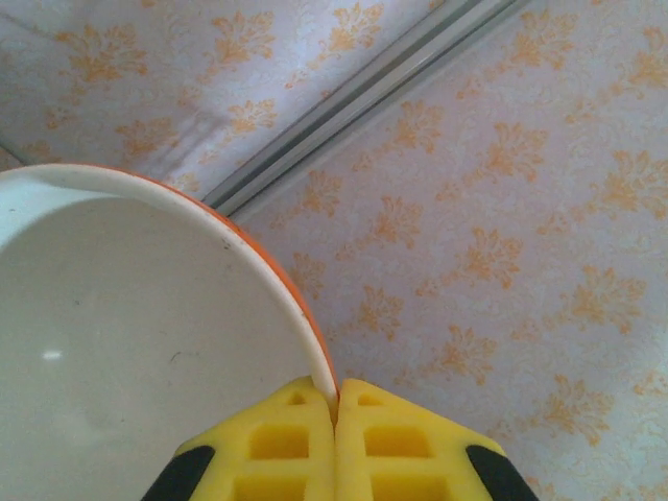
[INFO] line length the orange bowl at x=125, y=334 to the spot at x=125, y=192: 6.4 cm.
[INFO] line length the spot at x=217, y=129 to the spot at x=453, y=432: 37.8 cm.
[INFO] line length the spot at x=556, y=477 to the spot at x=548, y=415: 5.1 cm.
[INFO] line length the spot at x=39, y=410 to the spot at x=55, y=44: 23.2 cm.
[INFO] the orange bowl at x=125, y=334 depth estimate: 12.8 cm.
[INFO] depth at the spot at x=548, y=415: 34.4 cm.
